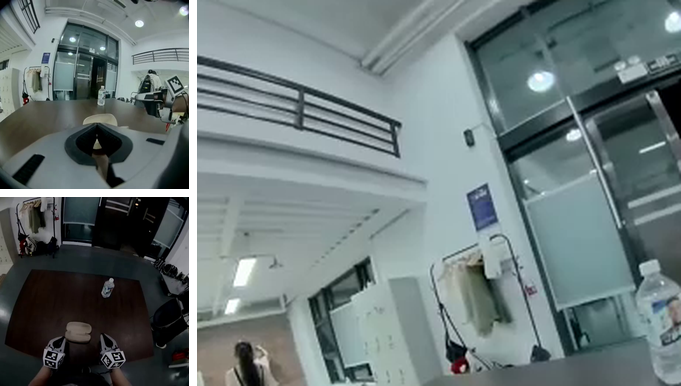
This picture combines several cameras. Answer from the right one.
Query: Tell me the distance from the viewpoint to the point at (348, 208). Give it in m.
Result: 3.80 metres
Query: Between the point at (485, 53) and the point at (527, 257), which is nearer the lens?
Result: The point at (527, 257)
Query: Is the distance from the camera to the point at (643, 167) smaller than the distance from the camera to the point at (436, 213)? (yes/no)
Result: Yes
Query: Which lies at the greater depth: the point at (634, 185) or the point at (553, 144)?
Result: The point at (553, 144)
Query: Distance, the point at (553, 144) to the point at (527, 257) (m)?
Result: 1.29 metres
